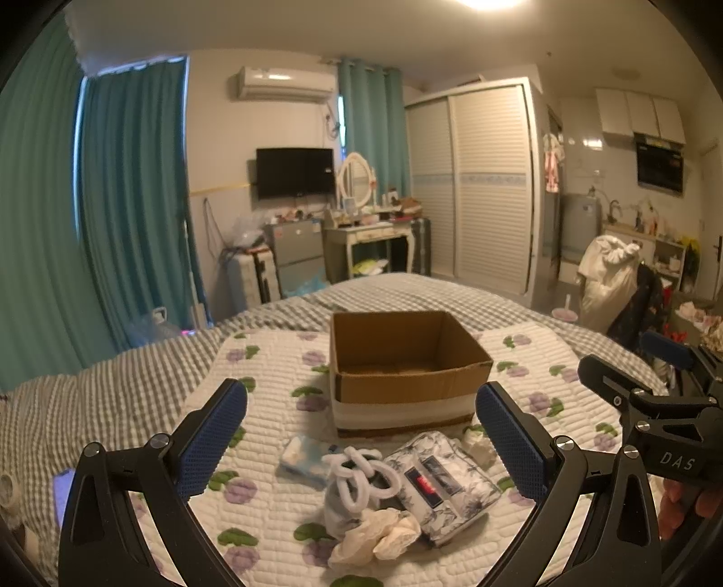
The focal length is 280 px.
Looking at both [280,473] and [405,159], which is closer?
[280,473]

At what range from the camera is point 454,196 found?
8.245 feet

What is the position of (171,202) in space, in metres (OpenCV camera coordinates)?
(-1.444, -0.783, 1.709)

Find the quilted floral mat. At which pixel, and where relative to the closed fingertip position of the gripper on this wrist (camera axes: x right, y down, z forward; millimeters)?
(271,375), offset (-156, 94, 347)

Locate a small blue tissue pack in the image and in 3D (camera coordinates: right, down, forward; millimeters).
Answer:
(305, 458), at (-67, 196, 311)

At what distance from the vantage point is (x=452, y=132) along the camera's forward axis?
2.245 meters

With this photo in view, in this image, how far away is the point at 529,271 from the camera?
6.934 feet

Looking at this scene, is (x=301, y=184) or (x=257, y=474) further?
(x=301, y=184)

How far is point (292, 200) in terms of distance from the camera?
2.231 m

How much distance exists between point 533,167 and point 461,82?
4.956ft

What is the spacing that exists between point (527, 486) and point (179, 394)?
0.517 metres

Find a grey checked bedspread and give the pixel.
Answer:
(91, 406)

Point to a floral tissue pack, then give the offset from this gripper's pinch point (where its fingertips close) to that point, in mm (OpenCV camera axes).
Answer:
[445, 488], offset (84, 142, 84)

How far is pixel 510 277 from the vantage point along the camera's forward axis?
227.5 cm

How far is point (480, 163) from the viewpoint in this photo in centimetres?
214.4

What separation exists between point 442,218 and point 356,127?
50.73 inches

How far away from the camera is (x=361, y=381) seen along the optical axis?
12.45 inches

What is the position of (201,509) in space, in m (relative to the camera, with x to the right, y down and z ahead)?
(-0.196, 0.257, 0.236)

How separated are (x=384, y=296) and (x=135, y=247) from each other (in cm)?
196.0

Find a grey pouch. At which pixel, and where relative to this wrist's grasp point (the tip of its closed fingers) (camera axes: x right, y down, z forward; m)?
(357, 483), offset (0.000, 0.129, 0.085)

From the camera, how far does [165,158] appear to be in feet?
5.055
